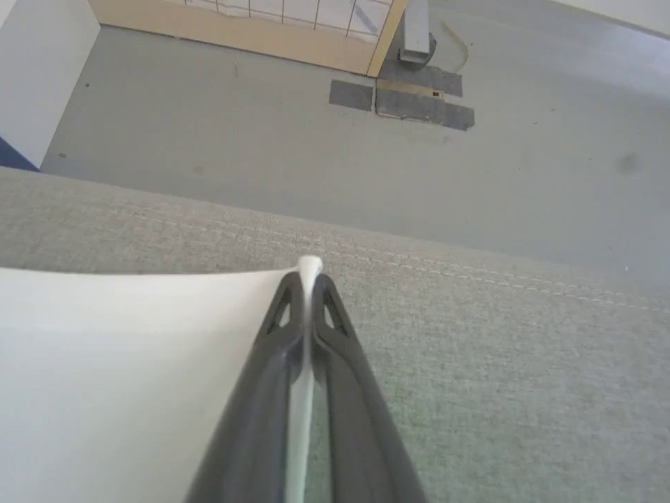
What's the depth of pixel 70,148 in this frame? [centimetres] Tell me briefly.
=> Roughly 46.1 cm from the viewpoint.
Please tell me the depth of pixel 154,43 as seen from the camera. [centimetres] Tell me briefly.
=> 53.9 cm.
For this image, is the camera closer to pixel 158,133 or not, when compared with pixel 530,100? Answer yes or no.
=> Yes.
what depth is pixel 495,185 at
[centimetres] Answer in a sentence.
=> The depth is 57.9 cm.
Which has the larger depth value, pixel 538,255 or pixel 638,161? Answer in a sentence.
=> Pixel 638,161 lies farther out.
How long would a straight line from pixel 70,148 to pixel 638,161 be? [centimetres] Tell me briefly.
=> Just about 95.7 cm.
